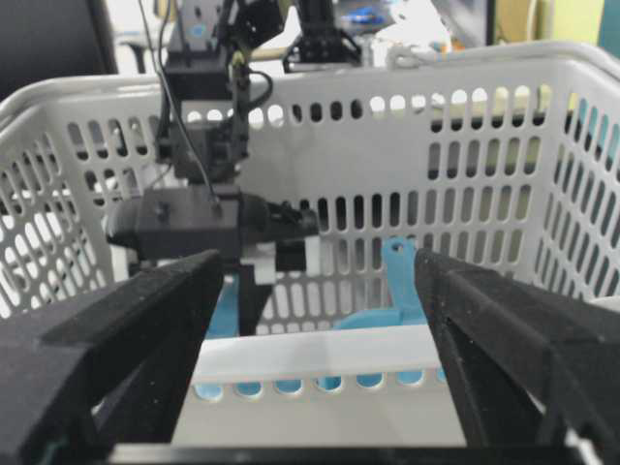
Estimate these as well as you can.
Estimate the distance between the camera and pixel (595, 353). I need it in centimetres.
8.4
Measured from the camera, is pixel (570, 354) farther than pixel (125, 401)? Return a boolean.
false
In the actual world, pixel (125, 401) is how far from pixel (595, 353) in centimetres?
8.1
i need the depth for pixel (95, 344)
I need it in centimetres.
9.1
How far off is pixel (120, 373) from whoever took this picture in centimetres?
10.0
Checking: how far is pixel (136, 324) from pixel (95, 344) in centimetres?
1.4
Give me the depth of pixel (136, 324). I need it in centimetres.
10.5
Between pixel (120, 373) and pixel (570, 354), how far is it in centimetres?
6.7
